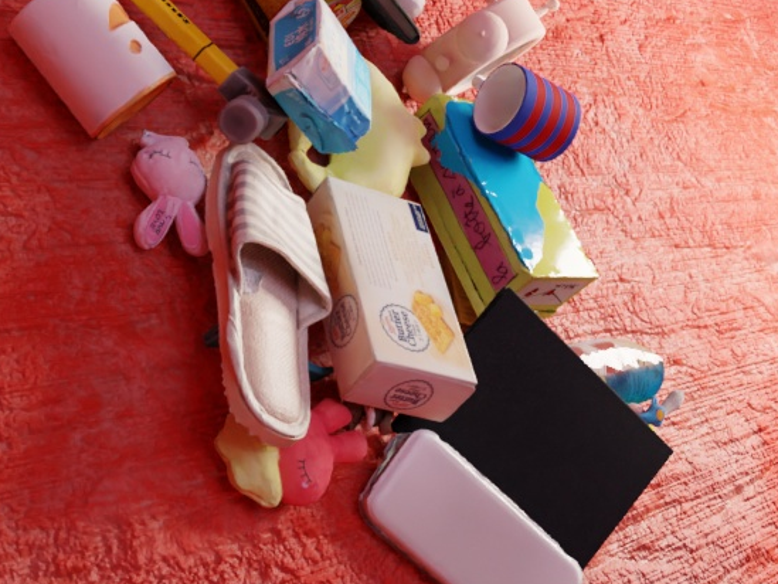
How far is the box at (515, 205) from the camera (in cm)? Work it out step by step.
Edge pixels: (429, 100), (548, 315)
Actual size ~ 24.1 cm
Size in pixels = sqrt((548 - 429)**2 + (315 - 100)**2) = 246 px
Focal length ~ 1300 px
Distance from the camera = focal length * actual size / size in pixels = 1300 * 24.1 / 246 = 127.4 cm
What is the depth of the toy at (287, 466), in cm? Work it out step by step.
Edge pixels: (220, 456), (368, 432)
Actual size ~ 11.6 cm
Size in pixels = sqrt((368 - 220)**2 + (456 - 432)**2) = 150 px
Distance from the camera = focal length * actual size / size in pixels = 1300 * 11.6 / 150 = 100.5 cm
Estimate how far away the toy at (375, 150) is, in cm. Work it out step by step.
Edge pixels: (306, 190), (410, 110)
Actual size ~ 12.1 cm
Size in pixels = sqrt((410 - 306)**2 + (190 - 110)**2) = 131 px
Distance from the camera = focal length * actual size / size in pixels = 1300 * 12.1 / 131 = 120.1 cm
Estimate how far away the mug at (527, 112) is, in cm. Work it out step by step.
Edge pixels: (478, 87), (573, 139)
Actual size ~ 10.6 cm
Size in pixels = sqrt((573 - 478)**2 + (139 - 87)**2) = 108 px
Distance from the camera = focal length * actual size / size in pixels = 1300 * 10.6 / 108 = 127.6 cm
